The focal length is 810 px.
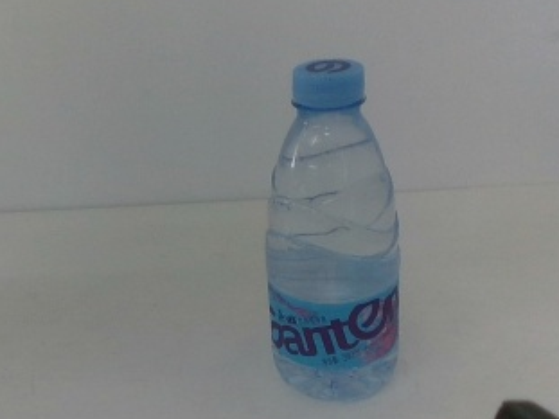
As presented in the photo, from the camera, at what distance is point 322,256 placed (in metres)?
0.371

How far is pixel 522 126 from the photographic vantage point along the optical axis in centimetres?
62.4

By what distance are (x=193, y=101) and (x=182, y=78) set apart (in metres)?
0.019

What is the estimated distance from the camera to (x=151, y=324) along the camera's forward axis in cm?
47.5

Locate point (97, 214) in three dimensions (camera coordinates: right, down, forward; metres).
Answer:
(-0.142, 0.004, 0.628)

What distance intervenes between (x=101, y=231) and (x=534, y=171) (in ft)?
1.075

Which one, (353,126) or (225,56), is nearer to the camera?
(353,126)

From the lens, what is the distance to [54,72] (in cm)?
59.1

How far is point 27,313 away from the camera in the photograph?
492mm

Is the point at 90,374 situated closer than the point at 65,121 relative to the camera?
Yes

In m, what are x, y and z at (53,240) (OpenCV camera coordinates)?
(-0.168, 0.022, 0.589)

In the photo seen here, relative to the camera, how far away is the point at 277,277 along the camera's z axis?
0.385 meters

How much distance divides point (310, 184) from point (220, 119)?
0.260m

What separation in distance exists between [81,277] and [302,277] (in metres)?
0.213

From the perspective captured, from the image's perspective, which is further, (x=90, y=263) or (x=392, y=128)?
(x=392, y=128)

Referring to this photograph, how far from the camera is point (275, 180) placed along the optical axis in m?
0.379

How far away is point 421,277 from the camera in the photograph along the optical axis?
1.703 ft
